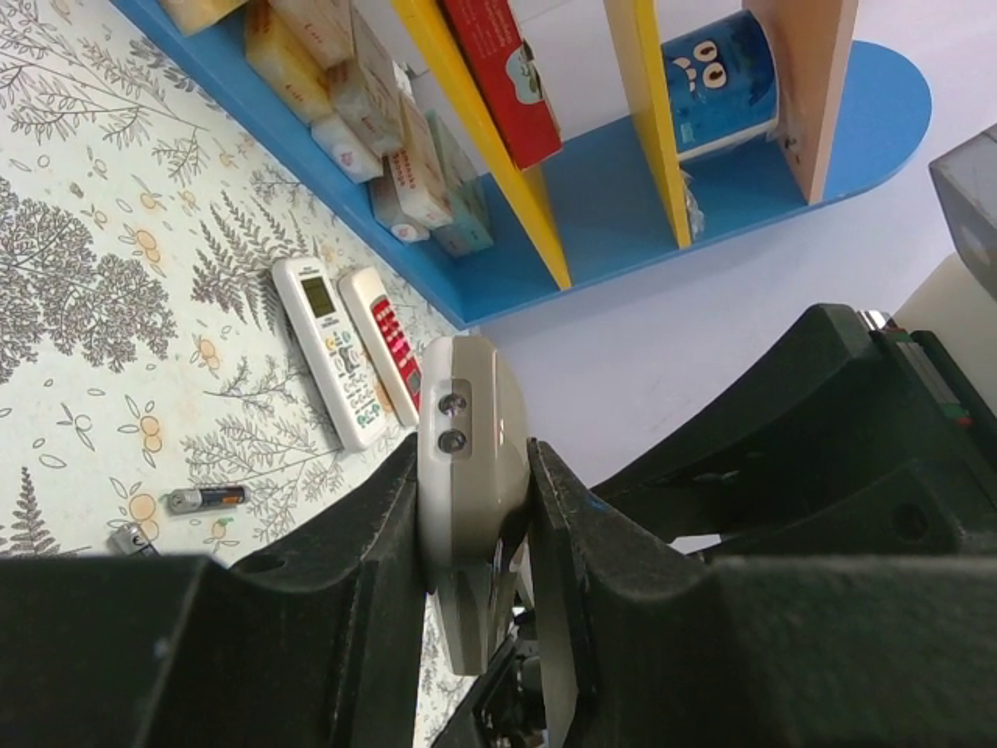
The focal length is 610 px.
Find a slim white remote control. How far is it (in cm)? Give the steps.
Location: (327, 338)
Endpoints: (294, 259), (371, 443)
Apparent size = √((371 − 294)² + (443 − 259)²) = 199 px
Actual size ≈ 12.7 cm
Distance from the camera = focal length × actual size ÷ apparent size = 610 × 12.7 ÷ 199 = 38.9 cm
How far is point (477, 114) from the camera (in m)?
0.453
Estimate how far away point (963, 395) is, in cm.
14.1
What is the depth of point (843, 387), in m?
0.155
